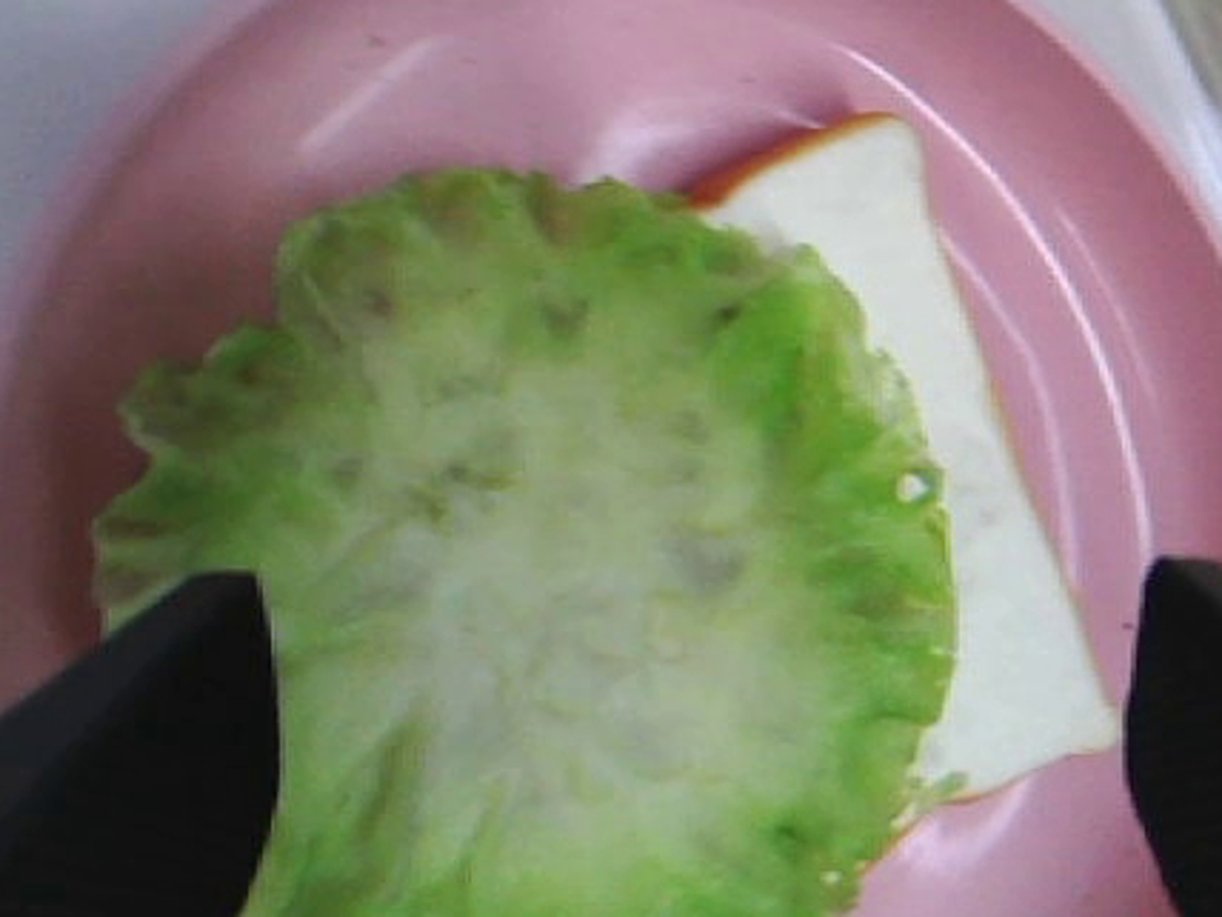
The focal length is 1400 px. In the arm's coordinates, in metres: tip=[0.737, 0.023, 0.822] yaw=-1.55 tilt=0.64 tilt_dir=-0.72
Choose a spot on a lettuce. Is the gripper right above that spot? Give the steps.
Lettuce: pixel (552, 644)
Where the gripper would land: (461, 585)
Offset right in the image ≈ 0.013 m
Offset up in the image ≈ -0.007 m
Image right, in the arm's axes = (cos(yaw), sin(yaw)) = (cos(-1.55), sin(-1.55)) = (0.021, -1.000)
Image up, in the arm's axes = (-sin(yaw), cos(yaw)) = (1.000, 0.021)
Move = offset right × image right + offset up × image up = 0.013 × (0.021, -1.000) + (-0.007) × (1.000, 0.021) = (-0.007, -0.013) m
Goal = tip + move = (0.737, 0.023) + (-0.007, -0.013) = (0.730, 0.010) m
Length of the move = √((-0.007)² + (-0.013)²) = 0.015 m
Lined up (within 0.02 m)? 0.015 < 0.02, so yes
